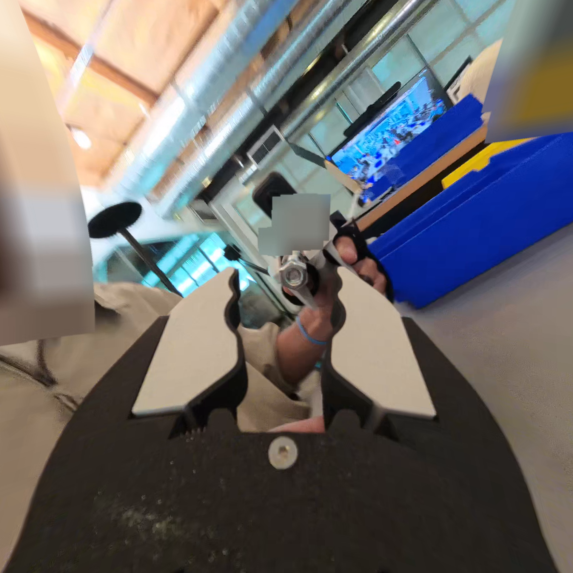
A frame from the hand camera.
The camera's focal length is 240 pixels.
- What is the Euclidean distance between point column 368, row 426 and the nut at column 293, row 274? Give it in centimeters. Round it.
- 10 centimeters
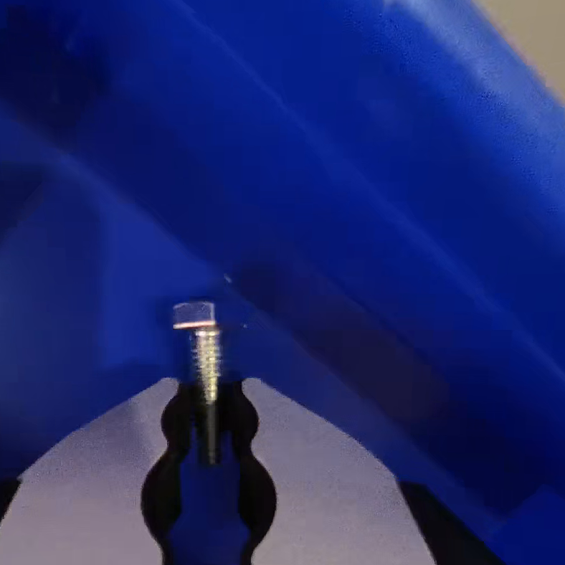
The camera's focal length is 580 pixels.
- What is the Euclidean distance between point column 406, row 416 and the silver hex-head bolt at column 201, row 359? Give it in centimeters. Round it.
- 7 centimeters
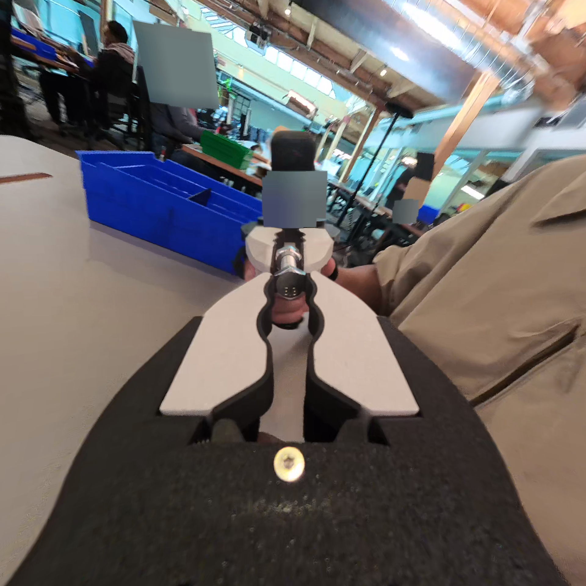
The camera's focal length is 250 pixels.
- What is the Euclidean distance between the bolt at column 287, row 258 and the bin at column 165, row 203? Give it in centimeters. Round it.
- 33 centimeters
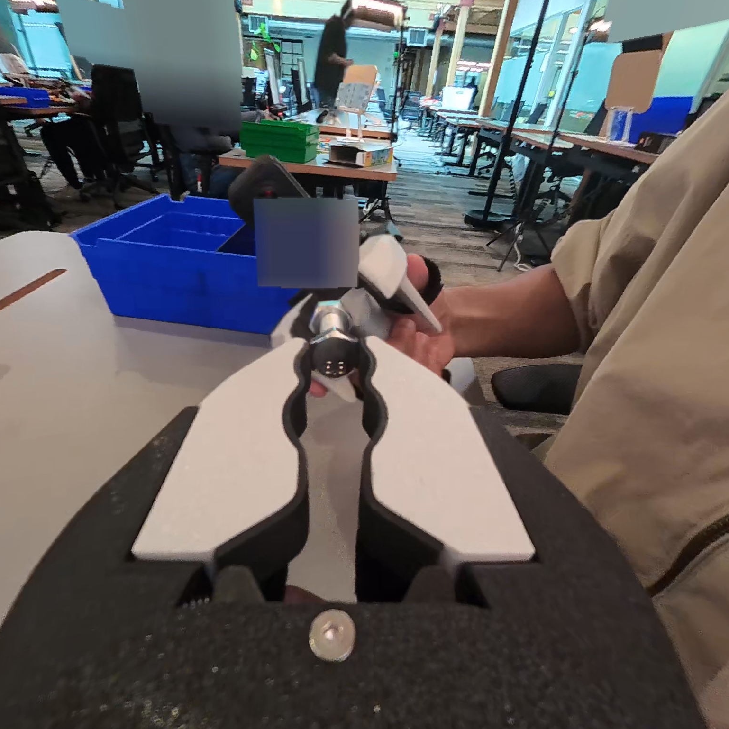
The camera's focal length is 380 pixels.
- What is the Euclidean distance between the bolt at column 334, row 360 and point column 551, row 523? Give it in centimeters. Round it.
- 8 centimeters
